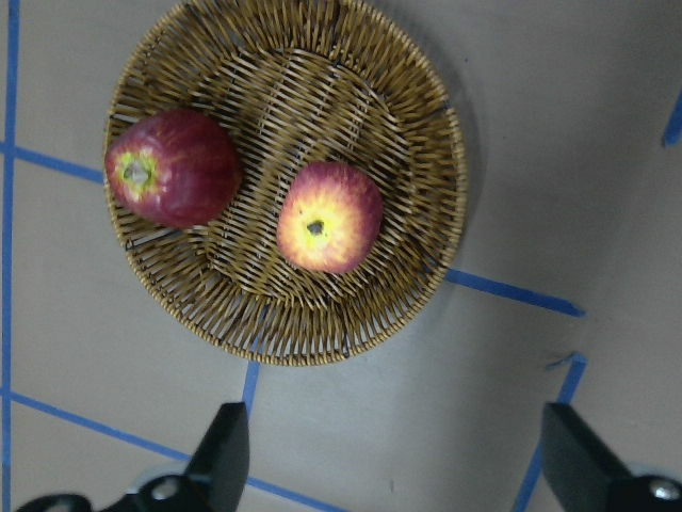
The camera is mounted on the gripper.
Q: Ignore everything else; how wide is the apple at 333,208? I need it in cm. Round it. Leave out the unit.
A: 6
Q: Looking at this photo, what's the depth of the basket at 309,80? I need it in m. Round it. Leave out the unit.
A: 0.34
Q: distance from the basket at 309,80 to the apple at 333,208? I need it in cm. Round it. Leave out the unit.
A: 11
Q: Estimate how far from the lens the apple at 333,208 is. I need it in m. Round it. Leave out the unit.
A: 0.29
